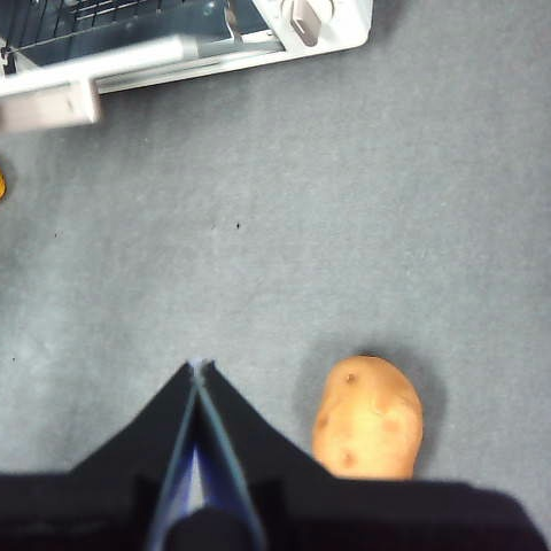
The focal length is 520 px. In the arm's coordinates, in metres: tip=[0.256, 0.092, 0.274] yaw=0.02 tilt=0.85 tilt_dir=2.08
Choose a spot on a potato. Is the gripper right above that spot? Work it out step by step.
Potato: pixel (367, 429)
Going straight down, the gripper lands at: (367, 428)
Offset right in the image ~ 0.000 m
Offset up in the image ~ -0.001 m
Image right, in the arm's axes = (cos(yaw), sin(yaw)) = (cos(0.02), sin(0.02)) = (1.000, 0.020)
Image up, in the arm's axes = (-sin(yaw), cos(yaw)) = (-0.020, 1.000)
Move = offset right * image right + offset up * image up = 0.000 * (1.000, 0.020) + (-0.001) * (-0.020, 1.000) = (0.000, -0.001) m
New position = tip + move = (0.256, 0.092) + (0.000, -0.001) = (0.256, 0.091) m
Length of the move = sqrt(0.000**2 + (-0.001)**2) = 0.001 m
Lined up (within 0.02 m)? 0.001 < 0.02, so yes
